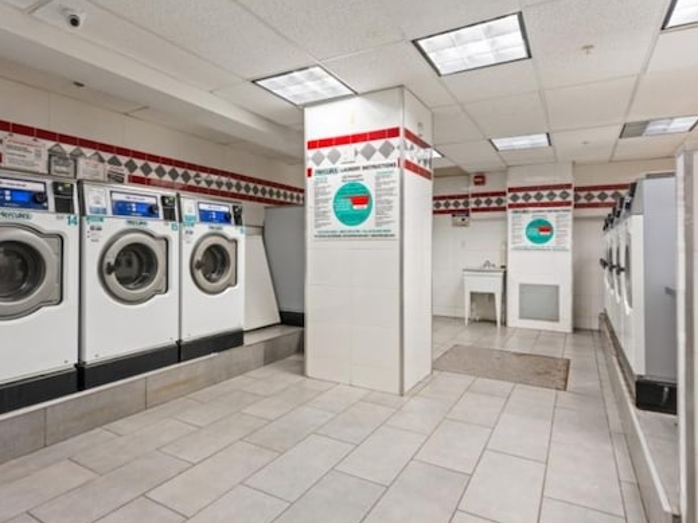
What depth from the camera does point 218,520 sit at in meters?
1.74

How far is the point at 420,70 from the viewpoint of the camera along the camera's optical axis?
9.94ft

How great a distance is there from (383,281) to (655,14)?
2.36 metres

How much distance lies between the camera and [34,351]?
232 cm

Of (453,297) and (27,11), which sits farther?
(453,297)

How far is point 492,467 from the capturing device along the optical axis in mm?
2237

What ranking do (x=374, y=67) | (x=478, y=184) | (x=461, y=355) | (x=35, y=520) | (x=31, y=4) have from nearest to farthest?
(x=35, y=520) < (x=31, y=4) < (x=374, y=67) < (x=461, y=355) < (x=478, y=184)

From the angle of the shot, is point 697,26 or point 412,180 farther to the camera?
point 412,180

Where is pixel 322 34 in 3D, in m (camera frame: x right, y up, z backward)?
(-0.17, 1.41, -2.53)

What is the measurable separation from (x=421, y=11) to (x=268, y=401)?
110 inches

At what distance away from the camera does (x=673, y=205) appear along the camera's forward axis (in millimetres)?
2317

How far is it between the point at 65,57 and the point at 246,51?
1116 millimetres

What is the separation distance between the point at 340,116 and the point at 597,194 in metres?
4.73

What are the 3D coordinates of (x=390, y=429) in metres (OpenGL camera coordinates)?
(0.27, -1.09, -2.69)

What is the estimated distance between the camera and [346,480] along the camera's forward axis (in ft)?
6.82

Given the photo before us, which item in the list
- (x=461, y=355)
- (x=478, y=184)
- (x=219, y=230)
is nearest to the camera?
(x=219, y=230)

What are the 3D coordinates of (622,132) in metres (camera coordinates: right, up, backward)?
(3.05, 1.45, -4.66)

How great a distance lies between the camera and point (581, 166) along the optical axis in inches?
253

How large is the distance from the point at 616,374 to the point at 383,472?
221cm

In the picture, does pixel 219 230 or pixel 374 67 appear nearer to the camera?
pixel 374 67

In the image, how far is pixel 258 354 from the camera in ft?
13.1

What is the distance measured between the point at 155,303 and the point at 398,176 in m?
2.11

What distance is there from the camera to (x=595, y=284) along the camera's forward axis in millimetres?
6375
